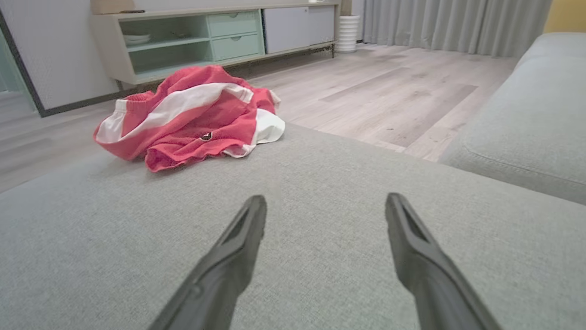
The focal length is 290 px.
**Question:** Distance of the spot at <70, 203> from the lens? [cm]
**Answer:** 35.7 centimeters

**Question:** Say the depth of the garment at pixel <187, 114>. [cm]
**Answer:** 41.2 centimeters

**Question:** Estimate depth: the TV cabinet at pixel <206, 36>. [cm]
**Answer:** 207.7 centimeters

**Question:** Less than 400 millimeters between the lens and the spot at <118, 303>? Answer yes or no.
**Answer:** Yes

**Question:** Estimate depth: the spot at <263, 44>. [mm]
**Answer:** 2394 millimeters

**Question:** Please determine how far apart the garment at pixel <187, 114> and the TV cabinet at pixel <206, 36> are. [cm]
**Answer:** 189.5 centimeters

